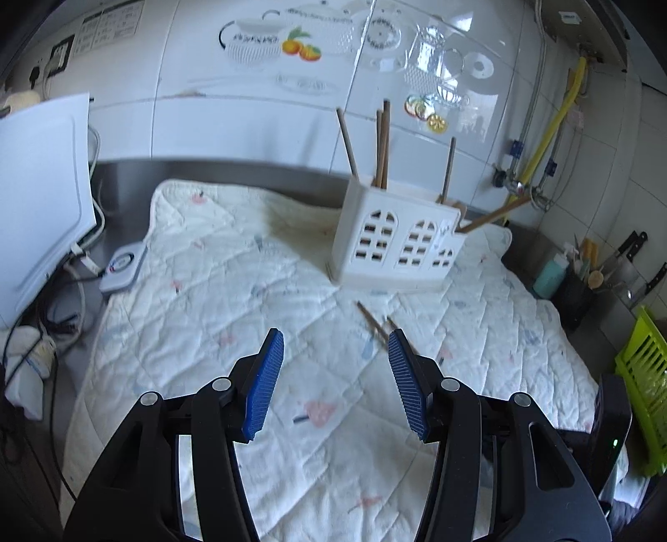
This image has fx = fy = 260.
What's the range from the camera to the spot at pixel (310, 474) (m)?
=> ~0.149 metres.
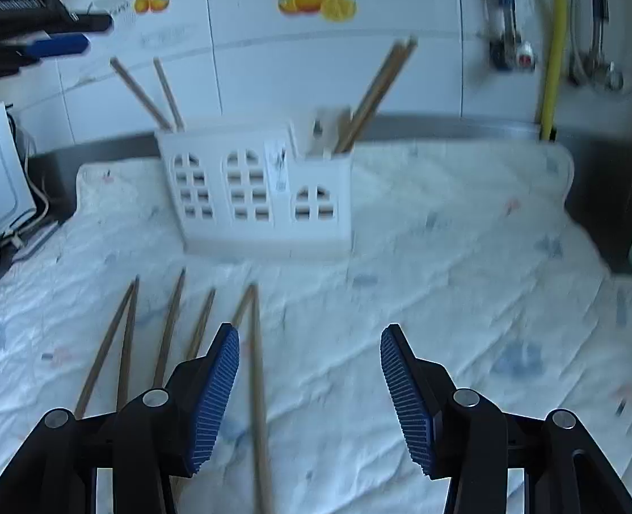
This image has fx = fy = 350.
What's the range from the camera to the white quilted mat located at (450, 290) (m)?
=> ~0.299 metres.
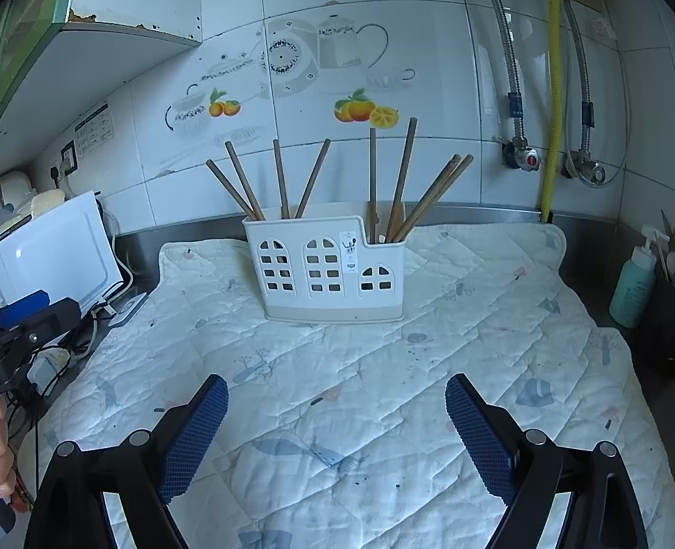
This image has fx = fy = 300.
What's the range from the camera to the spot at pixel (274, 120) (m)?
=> ~0.439 metres.
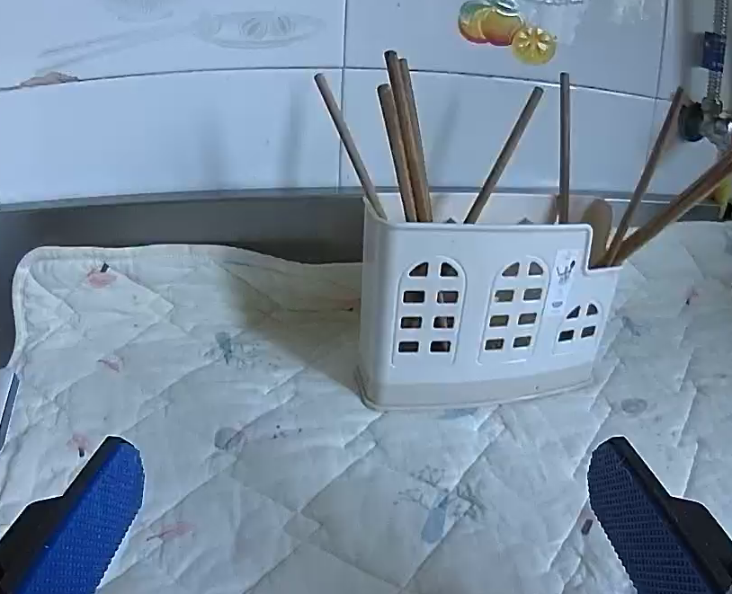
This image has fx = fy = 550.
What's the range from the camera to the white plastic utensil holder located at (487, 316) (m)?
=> ~0.372 metres.
